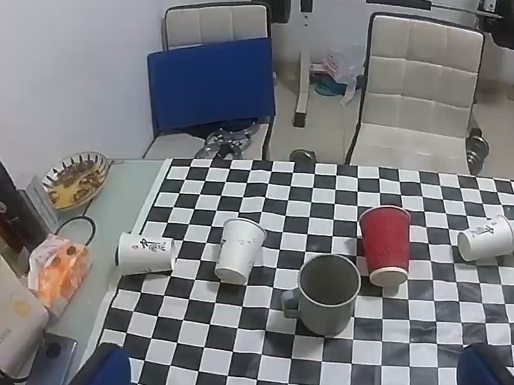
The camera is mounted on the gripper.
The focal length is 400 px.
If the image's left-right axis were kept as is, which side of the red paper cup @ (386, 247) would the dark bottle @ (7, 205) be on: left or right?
left
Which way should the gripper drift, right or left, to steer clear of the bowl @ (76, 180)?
right
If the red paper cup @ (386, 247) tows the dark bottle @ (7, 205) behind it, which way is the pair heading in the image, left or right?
right
